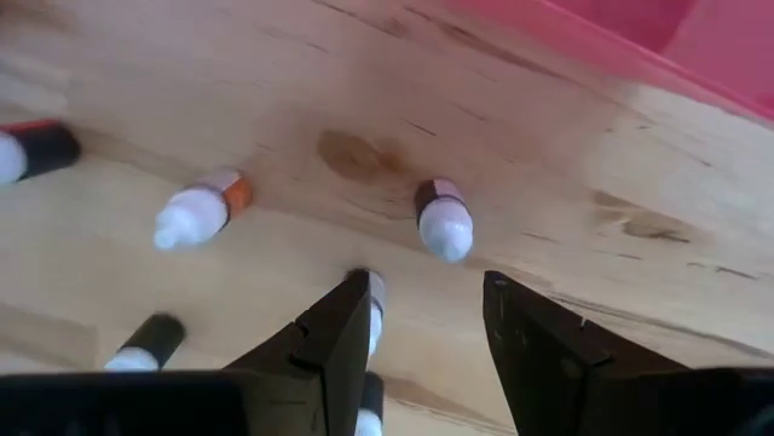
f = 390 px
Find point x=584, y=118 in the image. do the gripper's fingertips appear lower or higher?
Lower.
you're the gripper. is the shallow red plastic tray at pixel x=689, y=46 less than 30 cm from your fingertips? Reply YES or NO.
YES.
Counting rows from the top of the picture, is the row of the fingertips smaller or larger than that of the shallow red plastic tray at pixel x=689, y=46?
Larger.
